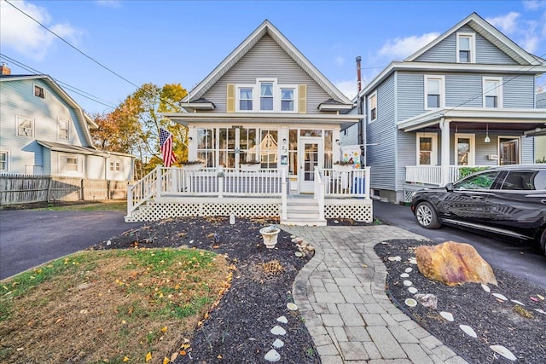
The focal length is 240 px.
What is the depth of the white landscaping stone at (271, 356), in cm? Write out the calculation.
Edges: (264, 356), (280, 356)
True size: about 14.0 cm
Size in pixels = 280 - 264 = 16 px
Distance from the camera = focal length * true size / size in pixels = 240 * 14.0 / 16 = 210.0 cm
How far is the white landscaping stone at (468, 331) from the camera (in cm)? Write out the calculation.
Edges: (461, 324), (476, 337)
True size: about 20.1 cm
Size in pixels = sqrt((476 - 461)^2 + (337 - 324)^2) = 20 px
Distance from the camera = focal length * true size / size in pixels = 240 * 20.1 / 20 = 241.2 cm
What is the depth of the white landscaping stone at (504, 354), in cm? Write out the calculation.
Edges: (490, 345), (516, 359)
True size: about 26.3 cm
Size in pixels = sqrt((516 - 490)^2 + (359 - 345)^2) = 30 px
Distance from the camera = focal length * true size / size in pixels = 240 * 26.3 / 30 = 210.4 cm
